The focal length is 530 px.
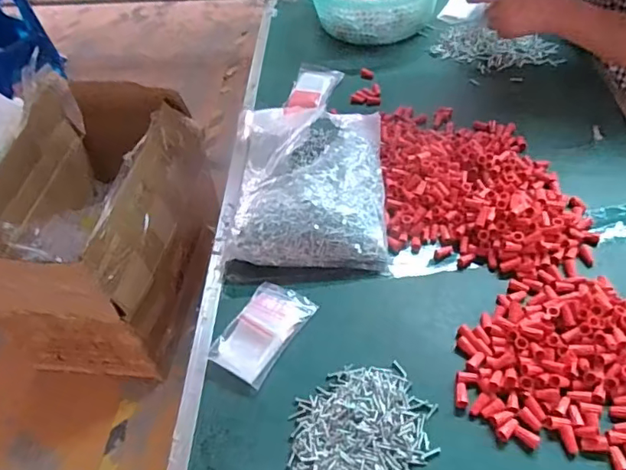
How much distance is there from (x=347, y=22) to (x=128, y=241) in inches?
25.81

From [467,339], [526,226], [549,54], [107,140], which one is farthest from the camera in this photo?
[107,140]

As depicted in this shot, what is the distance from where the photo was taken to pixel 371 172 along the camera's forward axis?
700mm

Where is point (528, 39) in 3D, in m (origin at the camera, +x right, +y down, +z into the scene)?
(0.374, -0.339, 0.922)

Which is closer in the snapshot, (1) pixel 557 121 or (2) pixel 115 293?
(1) pixel 557 121

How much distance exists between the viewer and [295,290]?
24.81 inches

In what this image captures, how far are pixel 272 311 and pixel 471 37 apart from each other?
0.645 m

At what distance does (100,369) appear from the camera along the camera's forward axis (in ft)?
4.425

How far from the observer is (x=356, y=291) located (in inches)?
24.62

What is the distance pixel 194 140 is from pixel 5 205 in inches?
19.91

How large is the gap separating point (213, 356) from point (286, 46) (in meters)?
0.659

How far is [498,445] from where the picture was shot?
0.497 meters

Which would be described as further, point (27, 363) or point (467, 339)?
point (27, 363)

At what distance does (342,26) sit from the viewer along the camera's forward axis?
94.6 centimetres

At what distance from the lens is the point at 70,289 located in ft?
3.956

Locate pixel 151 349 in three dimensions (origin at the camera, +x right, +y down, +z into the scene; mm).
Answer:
(-401, 285, 1323)

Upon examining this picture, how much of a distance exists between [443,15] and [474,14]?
5.8cm

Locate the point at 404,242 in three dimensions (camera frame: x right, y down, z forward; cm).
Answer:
(11.4, 0.9, 66.5)

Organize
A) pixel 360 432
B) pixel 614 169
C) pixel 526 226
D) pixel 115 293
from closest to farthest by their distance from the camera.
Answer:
pixel 360 432, pixel 526 226, pixel 614 169, pixel 115 293

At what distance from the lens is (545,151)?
78.4 cm

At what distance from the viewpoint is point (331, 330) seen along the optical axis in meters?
0.589

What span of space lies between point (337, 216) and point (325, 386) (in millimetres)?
204

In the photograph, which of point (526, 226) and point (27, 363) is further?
point (27, 363)
